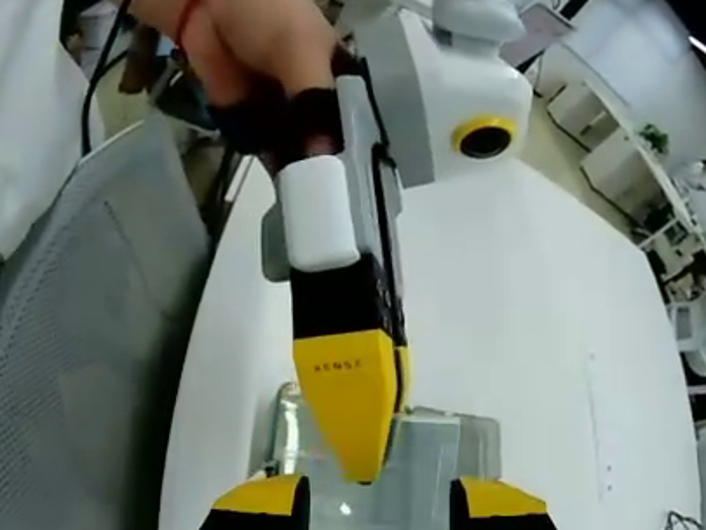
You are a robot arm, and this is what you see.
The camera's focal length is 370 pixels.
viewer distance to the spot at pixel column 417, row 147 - 0.15 metres
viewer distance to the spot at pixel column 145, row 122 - 0.23 metres
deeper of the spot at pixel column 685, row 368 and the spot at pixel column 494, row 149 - the spot at pixel column 685, row 368
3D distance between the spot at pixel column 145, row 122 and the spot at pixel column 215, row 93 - 0.13 metres
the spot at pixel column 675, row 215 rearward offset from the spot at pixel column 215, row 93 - 2.47 metres
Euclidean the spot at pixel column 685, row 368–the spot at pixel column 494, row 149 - 2.08 metres
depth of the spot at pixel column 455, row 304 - 0.45 metres
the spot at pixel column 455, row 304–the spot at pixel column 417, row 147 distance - 0.33 metres
